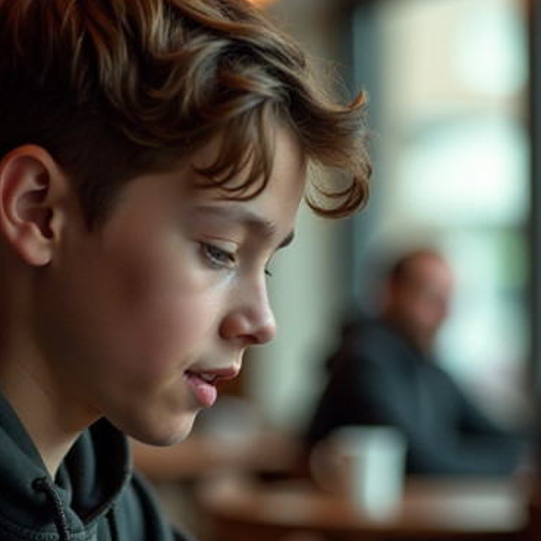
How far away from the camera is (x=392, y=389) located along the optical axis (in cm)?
465

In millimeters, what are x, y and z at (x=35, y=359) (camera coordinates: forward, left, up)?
(1146, 177, -67)

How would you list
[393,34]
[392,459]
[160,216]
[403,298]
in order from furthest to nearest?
[393,34]
[403,298]
[392,459]
[160,216]

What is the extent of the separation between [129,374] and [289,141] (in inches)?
8.2

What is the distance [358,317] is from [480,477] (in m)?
0.72

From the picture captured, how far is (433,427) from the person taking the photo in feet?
16.0

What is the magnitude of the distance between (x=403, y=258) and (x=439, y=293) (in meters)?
0.17

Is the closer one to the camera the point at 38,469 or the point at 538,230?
the point at 38,469

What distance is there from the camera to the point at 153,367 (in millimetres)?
1082

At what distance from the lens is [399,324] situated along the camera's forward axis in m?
5.00

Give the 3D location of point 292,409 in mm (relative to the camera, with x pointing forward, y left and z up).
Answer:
(6802, -98, -622)

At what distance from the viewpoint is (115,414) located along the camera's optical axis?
1.12m

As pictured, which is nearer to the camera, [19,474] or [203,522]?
[19,474]

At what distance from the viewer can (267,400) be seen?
6.80 m

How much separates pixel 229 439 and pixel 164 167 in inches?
193

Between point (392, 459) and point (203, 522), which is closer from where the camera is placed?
point (392, 459)

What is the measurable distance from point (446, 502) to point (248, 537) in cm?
60

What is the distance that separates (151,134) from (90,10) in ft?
0.36

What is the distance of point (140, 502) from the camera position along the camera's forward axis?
4.64ft

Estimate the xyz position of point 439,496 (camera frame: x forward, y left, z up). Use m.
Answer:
(3.92, -0.44, -0.58)

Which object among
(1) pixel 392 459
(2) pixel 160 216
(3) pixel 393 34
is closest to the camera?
(2) pixel 160 216

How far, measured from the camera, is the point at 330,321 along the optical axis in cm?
687

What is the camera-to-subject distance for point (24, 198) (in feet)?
3.60
